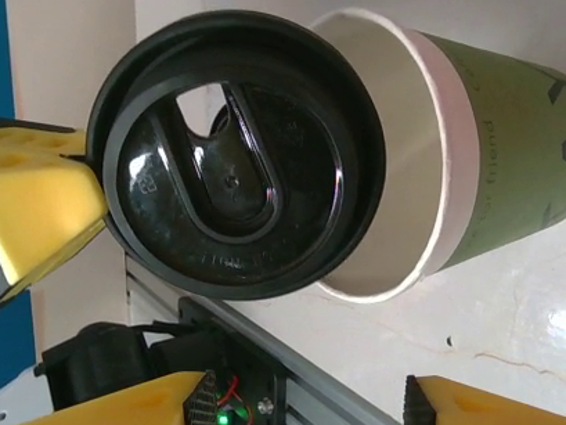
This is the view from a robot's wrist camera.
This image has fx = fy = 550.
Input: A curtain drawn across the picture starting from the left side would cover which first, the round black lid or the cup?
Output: the round black lid
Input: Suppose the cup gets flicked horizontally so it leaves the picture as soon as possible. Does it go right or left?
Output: right
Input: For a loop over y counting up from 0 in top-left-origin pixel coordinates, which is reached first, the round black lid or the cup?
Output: the cup
